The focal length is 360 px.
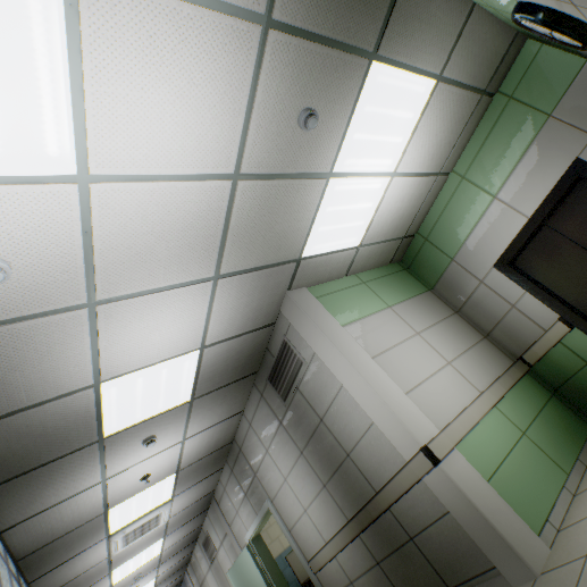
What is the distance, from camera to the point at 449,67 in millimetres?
3310

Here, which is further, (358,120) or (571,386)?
(571,386)

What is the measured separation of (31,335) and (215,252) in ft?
4.60

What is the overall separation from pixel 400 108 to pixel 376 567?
4.92 metres

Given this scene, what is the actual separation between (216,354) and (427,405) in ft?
7.77

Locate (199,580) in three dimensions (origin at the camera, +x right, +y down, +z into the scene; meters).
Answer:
(-2.59, 8.03, 10.57)

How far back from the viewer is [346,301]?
4499 millimetres

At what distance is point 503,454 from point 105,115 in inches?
164

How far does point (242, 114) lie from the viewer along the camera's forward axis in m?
2.44

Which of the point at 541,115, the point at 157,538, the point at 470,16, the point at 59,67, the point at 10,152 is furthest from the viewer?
the point at 157,538

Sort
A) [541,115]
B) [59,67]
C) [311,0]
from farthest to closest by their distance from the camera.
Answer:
[541,115]
[311,0]
[59,67]

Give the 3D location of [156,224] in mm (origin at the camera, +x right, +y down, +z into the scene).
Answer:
(-961, -493, 2642)

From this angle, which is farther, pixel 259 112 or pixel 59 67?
pixel 259 112

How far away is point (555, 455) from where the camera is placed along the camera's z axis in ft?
11.6

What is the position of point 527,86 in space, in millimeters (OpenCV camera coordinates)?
(2622, -2314, 3828)

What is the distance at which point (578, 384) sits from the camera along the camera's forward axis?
4096mm

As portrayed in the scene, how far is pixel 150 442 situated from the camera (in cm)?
458

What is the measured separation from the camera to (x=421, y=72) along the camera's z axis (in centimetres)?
316

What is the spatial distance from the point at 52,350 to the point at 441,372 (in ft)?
12.0

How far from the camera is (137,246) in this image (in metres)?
2.68

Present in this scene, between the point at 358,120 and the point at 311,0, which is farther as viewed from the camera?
the point at 358,120

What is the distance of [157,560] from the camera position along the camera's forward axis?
28.2ft

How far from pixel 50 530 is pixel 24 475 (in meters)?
1.60
